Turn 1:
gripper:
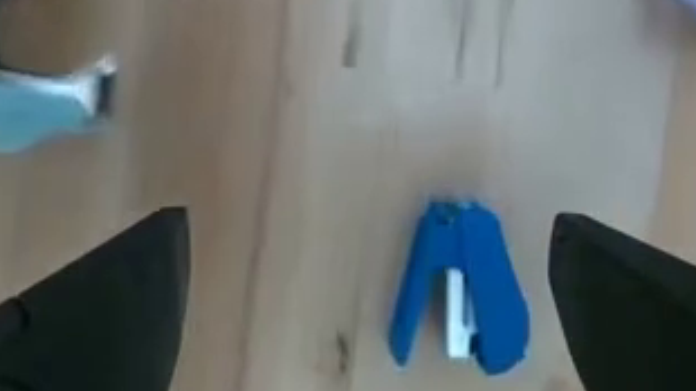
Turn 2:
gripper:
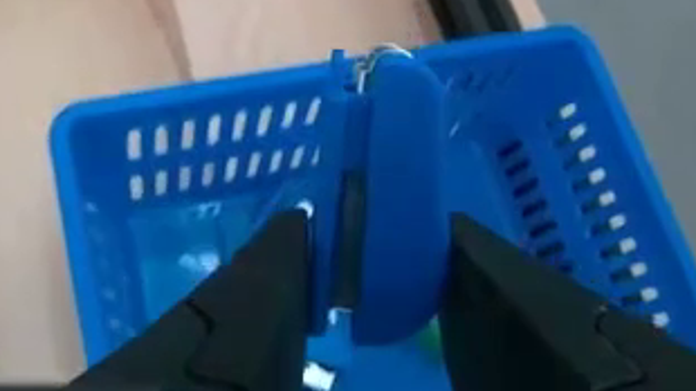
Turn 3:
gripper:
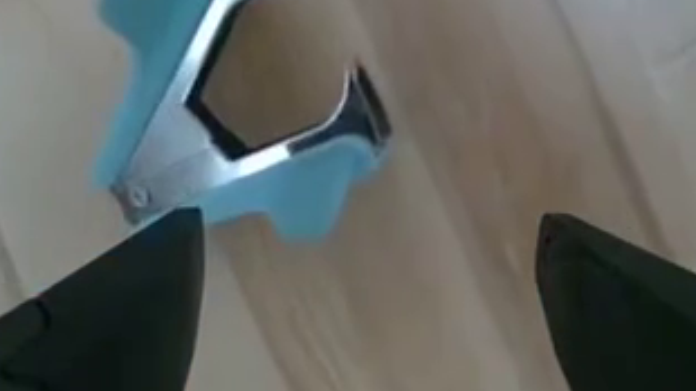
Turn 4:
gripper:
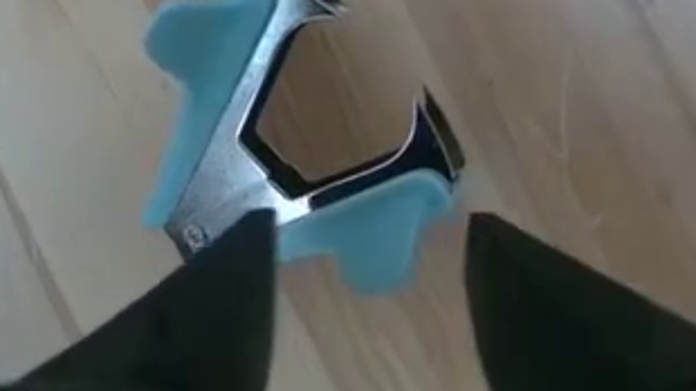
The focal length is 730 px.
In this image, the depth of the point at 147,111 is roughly 13.7 centimeters.
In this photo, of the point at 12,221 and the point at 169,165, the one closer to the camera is the point at 169,165.
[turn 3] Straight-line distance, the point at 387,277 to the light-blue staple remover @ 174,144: 4.9 centimeters.
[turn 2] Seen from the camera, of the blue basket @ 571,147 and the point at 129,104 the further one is the blue basket @ 571,147.
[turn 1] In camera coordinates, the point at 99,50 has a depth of 16.5 centimeters.
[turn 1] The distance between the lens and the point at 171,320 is 9.6 centimeters.
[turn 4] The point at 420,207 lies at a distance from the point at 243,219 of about 2.6 centimeters.
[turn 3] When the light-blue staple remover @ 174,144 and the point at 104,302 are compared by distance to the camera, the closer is the point at 104,302.
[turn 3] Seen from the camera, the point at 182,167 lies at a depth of 12.9 centimeters.
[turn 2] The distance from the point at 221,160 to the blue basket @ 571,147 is 10.3 centimeters.
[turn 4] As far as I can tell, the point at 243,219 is 10.0 centimeters from the camera.
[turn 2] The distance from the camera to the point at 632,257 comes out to 21.1 centimeters.
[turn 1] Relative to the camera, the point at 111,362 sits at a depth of 7.5 centimeters.
